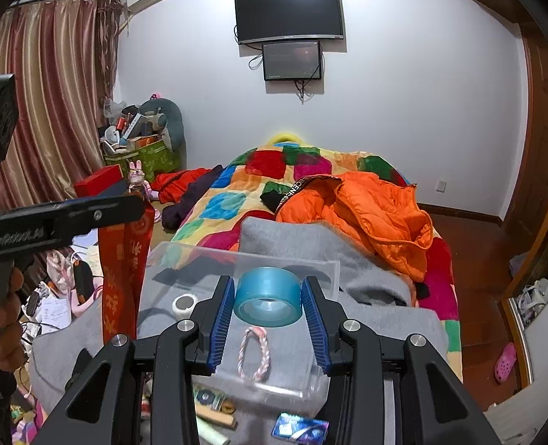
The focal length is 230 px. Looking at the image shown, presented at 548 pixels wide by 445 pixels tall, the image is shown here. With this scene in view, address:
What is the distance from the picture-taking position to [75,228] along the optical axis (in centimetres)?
8.6

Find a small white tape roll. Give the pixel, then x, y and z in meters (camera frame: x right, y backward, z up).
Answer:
(182,305), at (-0.120, -0.267, -0.109)

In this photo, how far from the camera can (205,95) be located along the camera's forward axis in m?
1.548

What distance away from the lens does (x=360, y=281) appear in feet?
1.306

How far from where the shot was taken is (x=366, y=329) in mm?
72

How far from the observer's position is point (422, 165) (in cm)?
146.9

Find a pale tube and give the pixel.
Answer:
[211, 434]

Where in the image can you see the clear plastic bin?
[214,267]

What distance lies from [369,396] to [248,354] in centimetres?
21.8

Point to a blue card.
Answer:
(301, 428)

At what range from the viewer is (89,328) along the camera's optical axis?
231mm

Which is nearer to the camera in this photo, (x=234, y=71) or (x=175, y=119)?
(x=234, y=71)

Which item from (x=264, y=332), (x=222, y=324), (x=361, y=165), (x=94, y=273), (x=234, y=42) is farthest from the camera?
(x=234, y=42)

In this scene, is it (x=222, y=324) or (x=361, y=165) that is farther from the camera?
(x=361, y=165)

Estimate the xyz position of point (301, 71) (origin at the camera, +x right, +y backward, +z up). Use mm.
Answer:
(190, -1264, 1014)

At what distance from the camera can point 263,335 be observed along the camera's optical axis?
0.767 feet

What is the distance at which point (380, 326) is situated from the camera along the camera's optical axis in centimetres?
23.9

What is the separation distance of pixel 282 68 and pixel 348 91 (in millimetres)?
482

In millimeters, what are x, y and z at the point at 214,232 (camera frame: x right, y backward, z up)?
(-160, -598, -27)

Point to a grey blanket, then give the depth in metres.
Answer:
(380,324), 0.242 metres

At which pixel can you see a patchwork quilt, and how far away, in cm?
(241, 203), 70.8 cm

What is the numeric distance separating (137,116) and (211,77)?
2.273ft

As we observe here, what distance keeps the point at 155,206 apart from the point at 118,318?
115.0 centimetres
